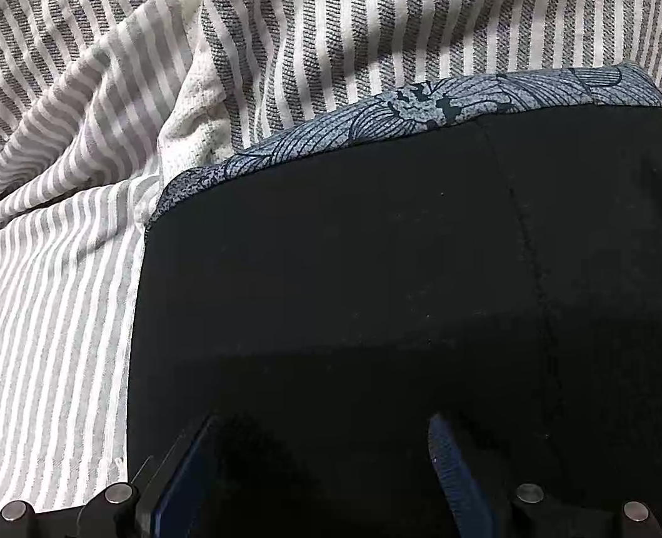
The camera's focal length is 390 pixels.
I want to know how far the surface at column 532, row 37 is from the camera. Tell me briefly.
The depth is 0.166 m.
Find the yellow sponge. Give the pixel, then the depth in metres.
I don't see the yellow sponge anywhere in the frame.
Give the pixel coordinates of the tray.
No tray in view, so I can't say.
At which pixel can you see the black pants, and how far away, in metres?
column 434, row 289, 0.119 m
